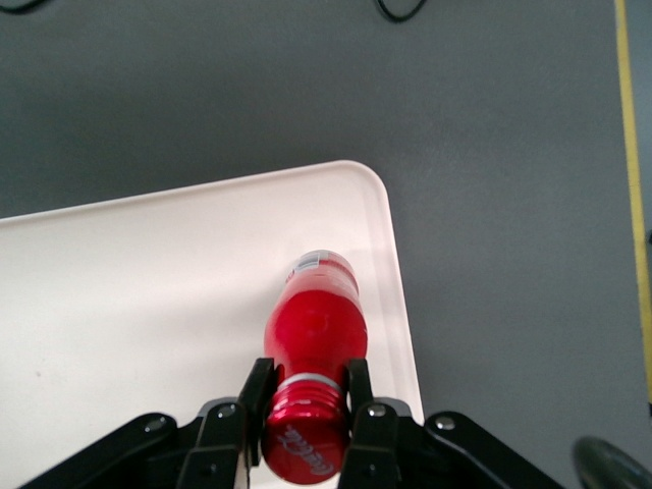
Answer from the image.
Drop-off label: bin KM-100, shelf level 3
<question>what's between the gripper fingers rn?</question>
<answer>A red bottle</answer>
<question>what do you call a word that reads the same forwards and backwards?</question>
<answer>It's called a palindrome.</answer>
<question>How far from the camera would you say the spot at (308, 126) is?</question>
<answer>312 mm</answer>
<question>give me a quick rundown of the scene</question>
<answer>A black two-finger gripper is around a red bottle with white script on its end, over a pale cream tray. The tray sits on a plain grey surface with a yellow stripe along the right side. A few bits of black cable or tubing show at the edges.</answer>
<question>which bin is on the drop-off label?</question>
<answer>The label says bin KM-100.</answer>
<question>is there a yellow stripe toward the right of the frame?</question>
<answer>Yes, a yellow stripe runs down the right side.</answer>
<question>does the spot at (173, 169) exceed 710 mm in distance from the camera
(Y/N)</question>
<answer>N</answer>
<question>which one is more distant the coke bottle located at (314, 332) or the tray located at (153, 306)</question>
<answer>the tray</answer>
